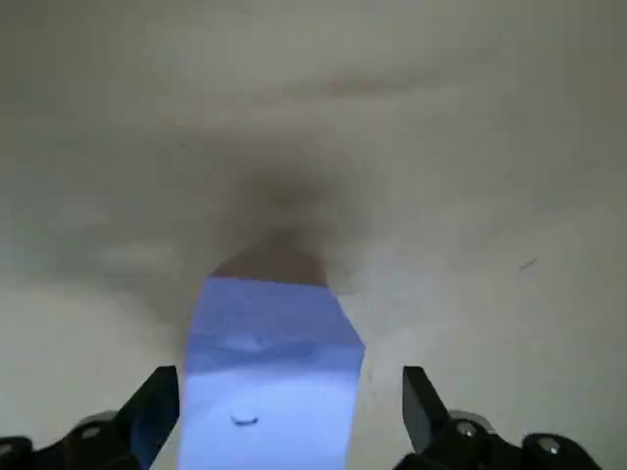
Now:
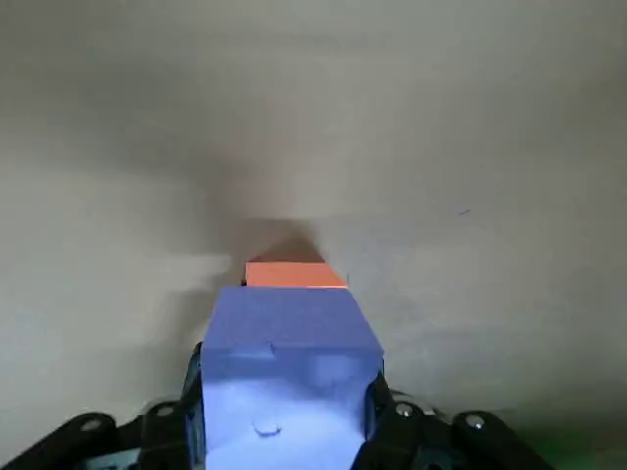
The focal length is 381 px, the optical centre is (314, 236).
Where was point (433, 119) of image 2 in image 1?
[478, 137]
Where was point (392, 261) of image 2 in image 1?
[431, 343]
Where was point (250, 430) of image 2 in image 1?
moved
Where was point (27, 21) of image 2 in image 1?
out of view
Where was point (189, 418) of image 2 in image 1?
on the gripper
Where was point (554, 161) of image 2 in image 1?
out of view
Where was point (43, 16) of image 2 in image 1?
out of view
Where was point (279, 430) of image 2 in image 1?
moved
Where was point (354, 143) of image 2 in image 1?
[363, 186]
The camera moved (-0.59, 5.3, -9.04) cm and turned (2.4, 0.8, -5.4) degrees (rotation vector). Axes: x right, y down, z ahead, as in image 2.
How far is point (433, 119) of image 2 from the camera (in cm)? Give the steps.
Same point in image 1: (478, 137)
Lens distortion: small
Without the rotation = (478, 137) rotated by (-2.4, -0.8, 5.4) degrees = (478, 170)
Disparity in y = 170 − 119 = 51 px
Pixels from centre = 170 − 236 = -66 px
Depth = (focal length × move down − pixels from centre × move ahead) / disparity = (381 × 5.3 − (-66) × (-9.04)) / 51 = (2019.3 − 596.64) / 51 = 1422.66 / 51 = 27.9 cm
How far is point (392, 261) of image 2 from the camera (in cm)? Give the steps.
Same point in image 1: (431, 343)
Lens distortion: small
Without the rotation = (431, 343) rotated by (-2.4, -0.8, 5.4) degrees = (415, 370)
Disparity in y = 370 − 261 = 109 px
Pixels from centre = 370 − 236 = 134 px
Depth = (focal length × move down − pixels from centre × move ahead) / disparity = (381 × 5.3 − 134 × (-9.04)) / 109 = (2019.3 − (-1211.36)) / 109 = 3230.66 / 109 = 29.6 cm
